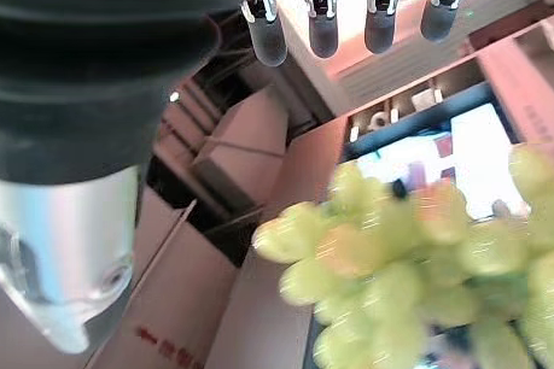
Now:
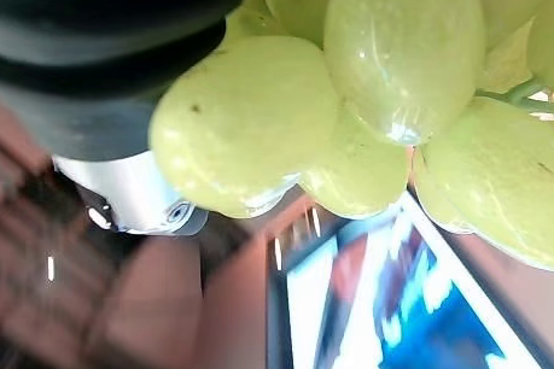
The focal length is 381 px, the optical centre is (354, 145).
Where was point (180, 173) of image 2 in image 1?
moved
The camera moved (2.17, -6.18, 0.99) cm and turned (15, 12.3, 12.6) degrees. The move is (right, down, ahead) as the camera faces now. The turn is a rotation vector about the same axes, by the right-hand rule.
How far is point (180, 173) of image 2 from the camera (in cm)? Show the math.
Same point in image 1: it moved, so can't triangulate
Depth: about 5.9 cm
